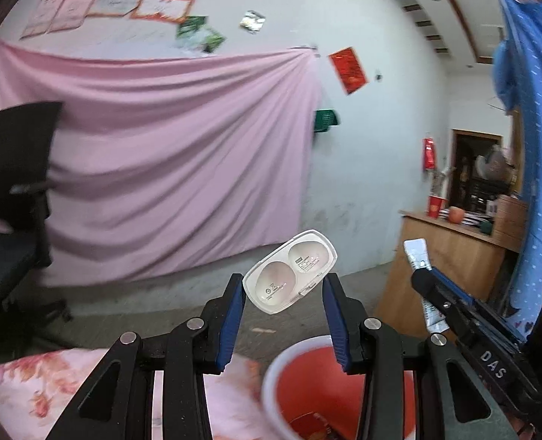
From where the picture was taken, the point at (405, 161) is about 196.5 cm away.
The camera sees the point at (248, 140) at a depth of 103.2 cm.
The depth offset of the point at (331, 135) relative to the red-lined white-rimmed cup seen at (318, 392) is 95.8 cm.
The range from the camera to the pink sheet seen at (168, 164) is 86.5 cm.
The estimated depth of the point at (326, 144) from the camera is 135.3 cm.
The depth at the point at (225, 181) is 101.2 cm.
